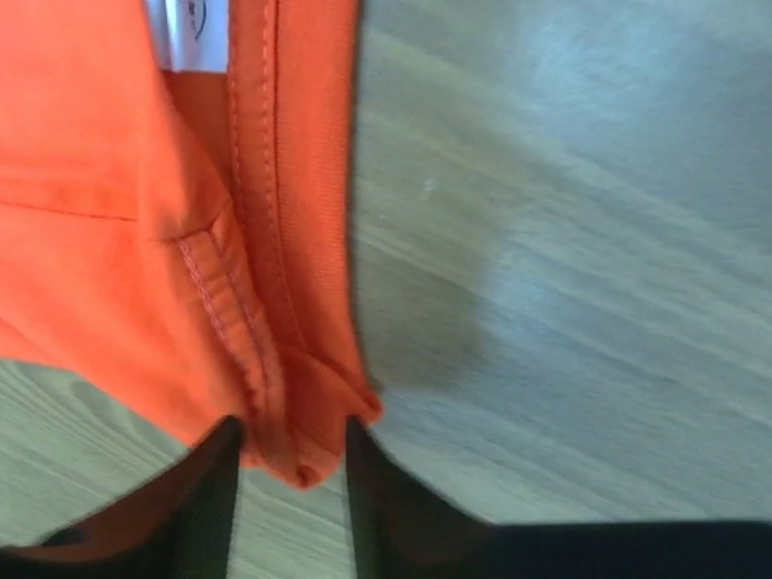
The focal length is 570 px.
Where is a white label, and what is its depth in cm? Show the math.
Pixel: (189, 28)
Edges: (153, 36), (227, 36)
Size in the image = 227 - 153 = 74 px
Actual size ~ 1.7 cm
Depth = focal length * actual size / size in the image = 570 * 1.7 / 74 = 13.1 cm
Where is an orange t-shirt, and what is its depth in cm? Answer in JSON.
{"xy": [70, 204], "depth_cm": 15.0}
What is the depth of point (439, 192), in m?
0.14
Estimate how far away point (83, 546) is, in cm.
6.8
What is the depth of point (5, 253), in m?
0.16
